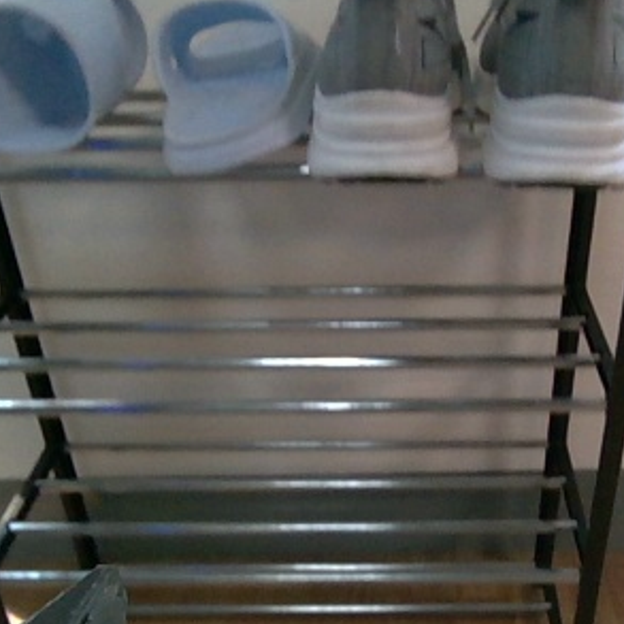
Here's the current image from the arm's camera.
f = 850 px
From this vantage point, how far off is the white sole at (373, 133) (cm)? 49.3 centimetres
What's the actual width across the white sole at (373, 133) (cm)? 4.8 centimetres
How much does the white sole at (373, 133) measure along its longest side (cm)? 8.1 centimetres
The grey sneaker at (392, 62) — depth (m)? 0.472 metres
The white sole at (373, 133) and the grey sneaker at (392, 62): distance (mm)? 41 millimetres
